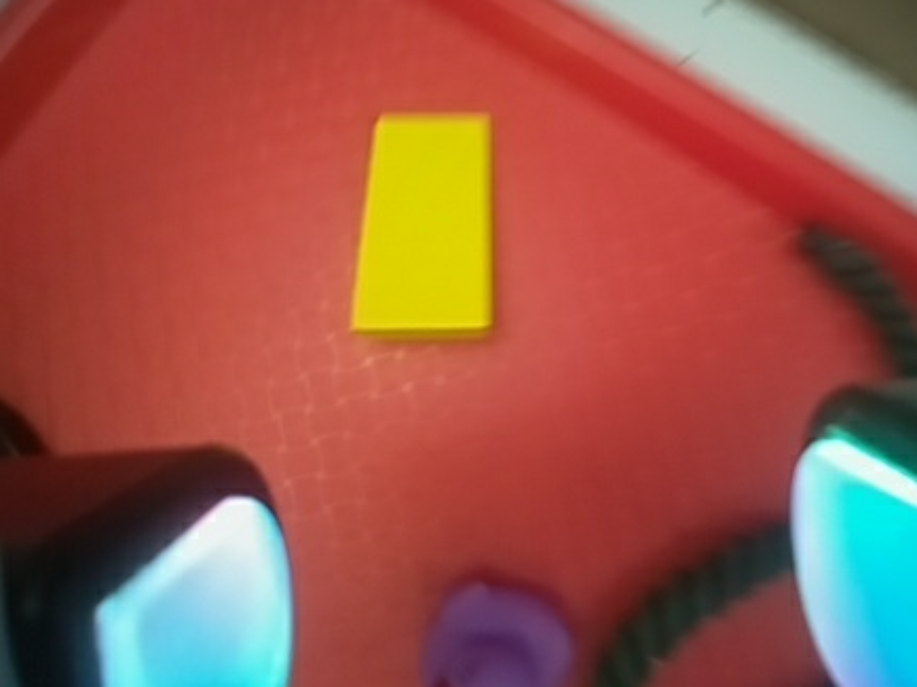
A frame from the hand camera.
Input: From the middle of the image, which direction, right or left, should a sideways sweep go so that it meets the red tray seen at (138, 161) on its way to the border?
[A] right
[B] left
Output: [B] left
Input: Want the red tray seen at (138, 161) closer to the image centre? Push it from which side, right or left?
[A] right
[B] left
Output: [B] left
